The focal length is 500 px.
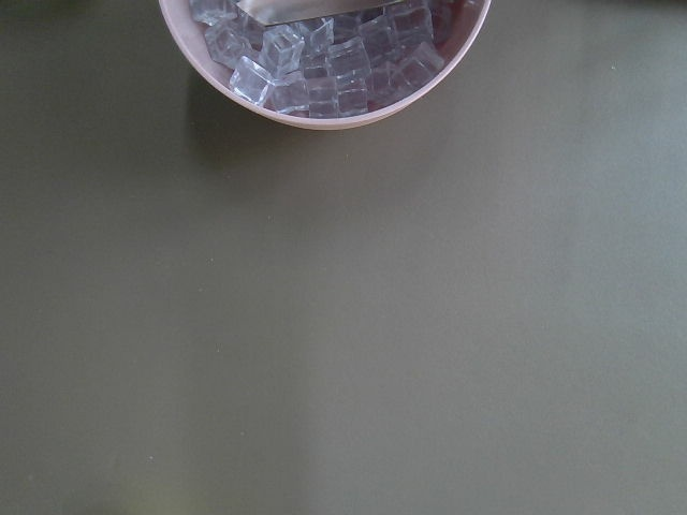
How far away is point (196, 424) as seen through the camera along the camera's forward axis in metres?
0.373

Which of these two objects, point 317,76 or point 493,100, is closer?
point 317,76

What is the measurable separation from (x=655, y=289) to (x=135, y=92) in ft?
1.375

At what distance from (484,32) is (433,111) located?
0.071 m

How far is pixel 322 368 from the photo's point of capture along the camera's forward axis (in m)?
0.373

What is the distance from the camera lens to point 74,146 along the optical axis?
0.379 meters

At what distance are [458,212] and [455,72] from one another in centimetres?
10.7

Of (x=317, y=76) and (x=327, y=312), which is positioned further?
(x=327, y=312)

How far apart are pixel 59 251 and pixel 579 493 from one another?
0.430 m

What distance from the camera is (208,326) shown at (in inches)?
14.75

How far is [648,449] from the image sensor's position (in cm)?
36.7

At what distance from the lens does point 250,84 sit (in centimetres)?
31.6

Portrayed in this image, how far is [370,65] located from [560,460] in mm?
314

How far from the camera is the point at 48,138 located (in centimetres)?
38.0

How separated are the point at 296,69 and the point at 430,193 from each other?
0.132m

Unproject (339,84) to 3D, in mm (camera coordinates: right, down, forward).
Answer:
(-3, -113, 326)

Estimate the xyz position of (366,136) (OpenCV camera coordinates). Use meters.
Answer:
(0.016, -0.090, 0.376)

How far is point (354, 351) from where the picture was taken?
0.372m

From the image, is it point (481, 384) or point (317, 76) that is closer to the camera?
point (317, 76)

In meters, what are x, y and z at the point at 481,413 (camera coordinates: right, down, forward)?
(0.102, 0.118, 0.370)

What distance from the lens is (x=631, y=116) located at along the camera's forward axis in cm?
37.2
